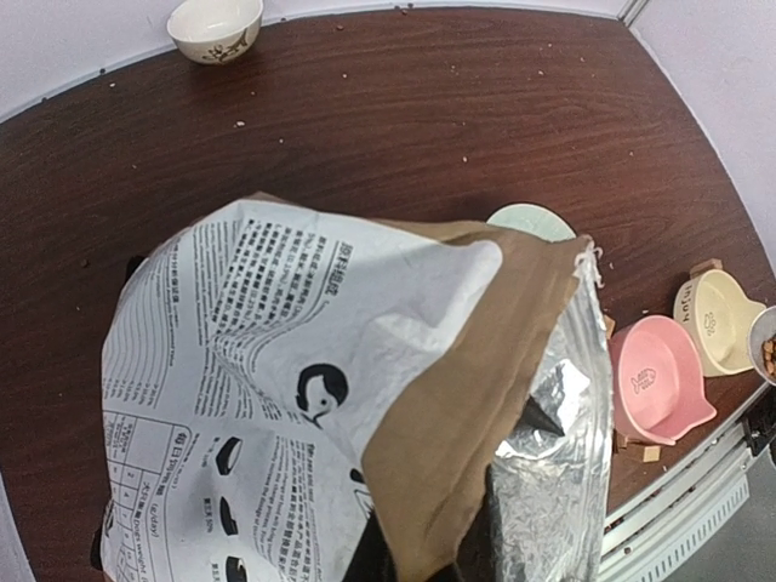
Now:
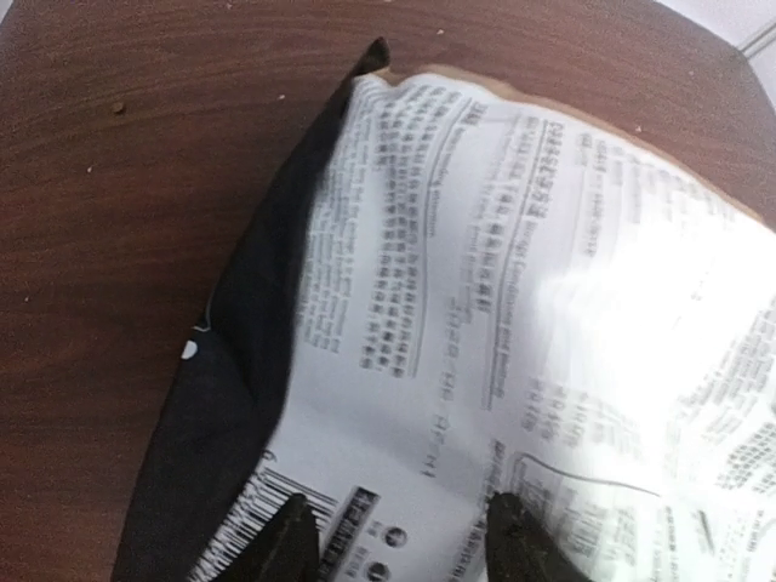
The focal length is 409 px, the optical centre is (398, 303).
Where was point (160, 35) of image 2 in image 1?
[96, 202]
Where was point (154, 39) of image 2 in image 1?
[93, 205]
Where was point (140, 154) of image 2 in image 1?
[104, 293]
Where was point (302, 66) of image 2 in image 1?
[187, 206]
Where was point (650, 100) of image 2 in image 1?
[481, 124]
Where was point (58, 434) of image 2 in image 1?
[94, 468]
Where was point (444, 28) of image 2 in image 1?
[284, 136]
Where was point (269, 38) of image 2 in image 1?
[164, 188]
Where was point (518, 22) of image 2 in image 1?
[347, 102]
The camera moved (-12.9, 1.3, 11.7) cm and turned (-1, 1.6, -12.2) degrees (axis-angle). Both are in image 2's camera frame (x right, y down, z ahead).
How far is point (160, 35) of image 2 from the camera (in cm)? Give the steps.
Match in image 1: (96, 202)
Lens distortion: too large to triangulate
Depth ≈ 21.9 cm
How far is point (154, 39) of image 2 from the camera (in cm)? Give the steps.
Match in image 1: (93, 205)
Lens distortion: too large to triangulate
Depth ≈ 21.7 cm
